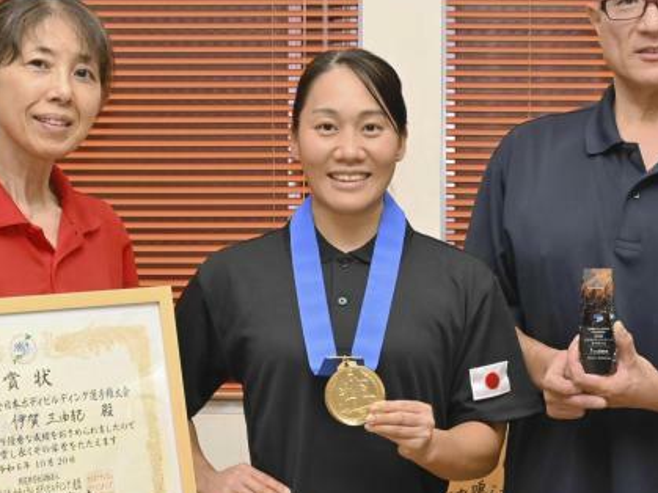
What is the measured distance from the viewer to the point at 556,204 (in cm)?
194

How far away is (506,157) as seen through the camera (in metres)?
2.06

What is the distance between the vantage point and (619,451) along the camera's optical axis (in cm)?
186

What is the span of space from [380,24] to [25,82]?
157 cm

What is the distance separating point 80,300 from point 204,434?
1489 mm

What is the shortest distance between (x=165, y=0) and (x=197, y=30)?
0.13 m

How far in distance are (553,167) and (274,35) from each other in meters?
1.41

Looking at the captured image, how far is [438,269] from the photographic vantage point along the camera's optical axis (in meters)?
1.81

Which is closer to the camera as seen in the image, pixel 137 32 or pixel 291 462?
pixel 291 462

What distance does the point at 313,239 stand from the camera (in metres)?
1.82

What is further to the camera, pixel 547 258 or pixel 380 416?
pixel 547 258

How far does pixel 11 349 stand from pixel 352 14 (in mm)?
1797

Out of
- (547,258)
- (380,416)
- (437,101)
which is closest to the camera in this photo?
(380,416)

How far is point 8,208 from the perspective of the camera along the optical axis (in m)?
1.75

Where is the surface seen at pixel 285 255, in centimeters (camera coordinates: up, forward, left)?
(-2, 184, 8)

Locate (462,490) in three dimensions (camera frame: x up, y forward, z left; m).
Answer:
(-0.74, 3.16, -0.40)

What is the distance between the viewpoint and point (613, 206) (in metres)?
1.89

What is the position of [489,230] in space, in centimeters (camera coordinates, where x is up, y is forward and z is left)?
(3, 206, -31)

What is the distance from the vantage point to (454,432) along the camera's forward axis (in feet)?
5.63

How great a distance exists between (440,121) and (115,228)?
1.47 metres

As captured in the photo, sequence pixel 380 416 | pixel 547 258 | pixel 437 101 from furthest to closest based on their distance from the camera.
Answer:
pixel 437 101
pixel 547 258
pixel 380 416

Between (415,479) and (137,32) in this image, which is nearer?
(415,479)

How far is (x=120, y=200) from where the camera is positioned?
3221 millimetres
